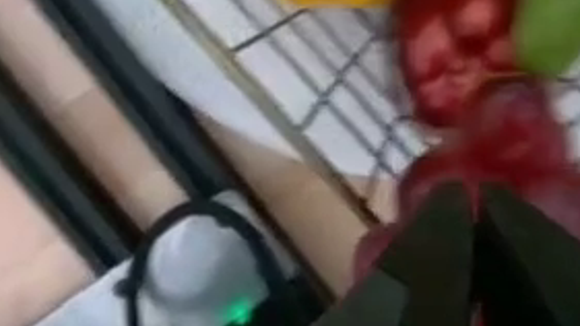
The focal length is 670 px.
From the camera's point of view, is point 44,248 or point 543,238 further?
point 44,248

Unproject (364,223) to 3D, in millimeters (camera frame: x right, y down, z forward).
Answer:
(37, 29, 326)

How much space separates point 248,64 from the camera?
0.307 metres

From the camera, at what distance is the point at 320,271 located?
0.338 meters

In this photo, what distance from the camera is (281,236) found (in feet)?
1.102

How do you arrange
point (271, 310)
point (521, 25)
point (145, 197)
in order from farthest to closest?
point (145, 197)
point (271, 310)
point (521, 25)

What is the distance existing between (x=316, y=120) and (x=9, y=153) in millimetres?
134

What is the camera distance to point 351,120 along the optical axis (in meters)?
0.308

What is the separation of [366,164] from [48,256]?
0.153 metres

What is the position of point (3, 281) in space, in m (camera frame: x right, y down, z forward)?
(-0.130, 0.053, 0.346)

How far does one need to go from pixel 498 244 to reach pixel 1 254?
304 mm

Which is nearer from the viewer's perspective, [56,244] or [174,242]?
[174,242]

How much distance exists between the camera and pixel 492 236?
0.086m

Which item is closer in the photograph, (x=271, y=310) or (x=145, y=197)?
(x=271, y=310)

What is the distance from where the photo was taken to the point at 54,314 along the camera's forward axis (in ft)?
1.122

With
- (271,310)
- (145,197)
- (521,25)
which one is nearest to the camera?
(521,25)

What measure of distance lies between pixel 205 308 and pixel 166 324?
19mm

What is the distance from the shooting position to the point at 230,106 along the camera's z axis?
1.042 feet

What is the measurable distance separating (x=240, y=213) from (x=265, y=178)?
3.3cm

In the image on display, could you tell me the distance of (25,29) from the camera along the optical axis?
12.66 inches

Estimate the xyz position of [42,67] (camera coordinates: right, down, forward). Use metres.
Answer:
(-0.110, -0.045, 0.325)

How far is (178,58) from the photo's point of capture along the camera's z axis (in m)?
0.311

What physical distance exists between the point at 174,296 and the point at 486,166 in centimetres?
19.1
